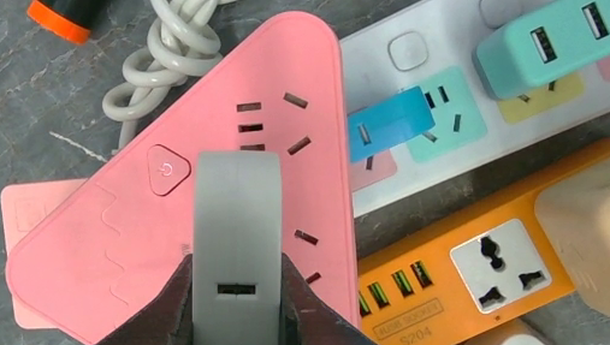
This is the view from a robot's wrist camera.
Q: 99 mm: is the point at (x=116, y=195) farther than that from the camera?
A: Yep
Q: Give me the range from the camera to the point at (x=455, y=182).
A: Its depth is about 270 mm.
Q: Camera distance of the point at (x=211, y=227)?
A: 96 mm, roughly.
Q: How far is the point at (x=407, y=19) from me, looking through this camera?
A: 242 mm.
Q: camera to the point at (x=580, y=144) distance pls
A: It's about 267 mm away.
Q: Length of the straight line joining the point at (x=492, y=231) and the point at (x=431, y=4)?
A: I get 104 mm.
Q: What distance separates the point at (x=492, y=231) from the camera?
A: It's about 241 mm away.
